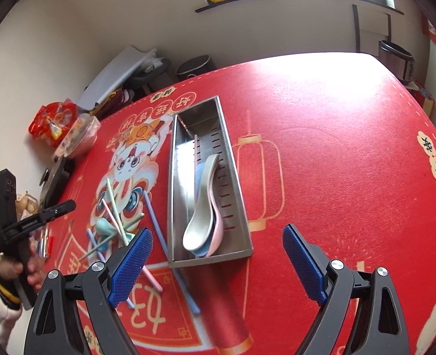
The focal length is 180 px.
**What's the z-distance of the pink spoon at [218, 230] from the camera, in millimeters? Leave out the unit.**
193

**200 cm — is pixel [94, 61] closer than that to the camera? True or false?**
true

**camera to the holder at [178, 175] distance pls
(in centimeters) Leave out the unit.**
26.1

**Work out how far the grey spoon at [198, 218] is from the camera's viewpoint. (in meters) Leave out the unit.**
0.218

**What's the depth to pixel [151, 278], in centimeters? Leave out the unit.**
20.8

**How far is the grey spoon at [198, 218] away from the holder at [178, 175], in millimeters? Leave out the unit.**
78

